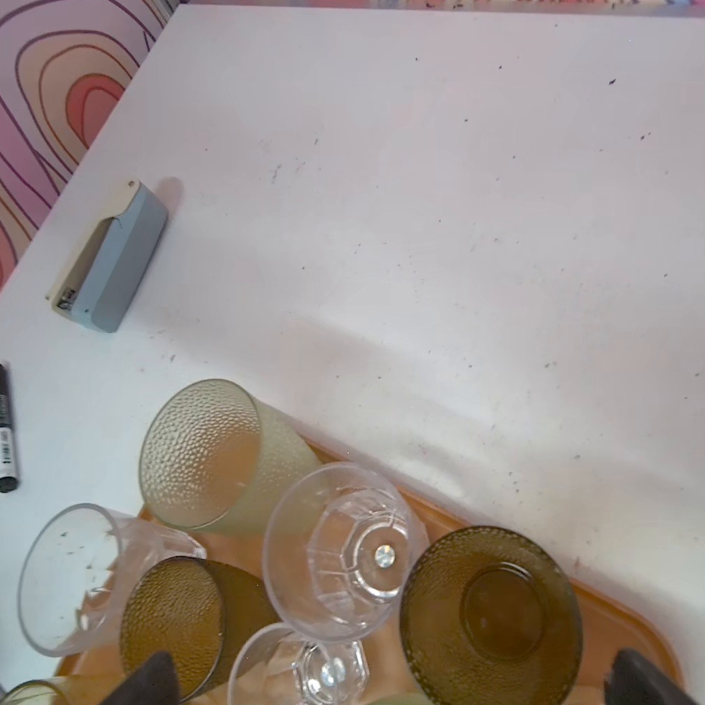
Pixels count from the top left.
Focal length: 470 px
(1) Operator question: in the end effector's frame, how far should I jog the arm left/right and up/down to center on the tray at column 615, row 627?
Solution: Right 13.3 cm, then down 13.5 cm.
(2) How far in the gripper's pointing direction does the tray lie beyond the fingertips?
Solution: Approximately 12.1 cm.
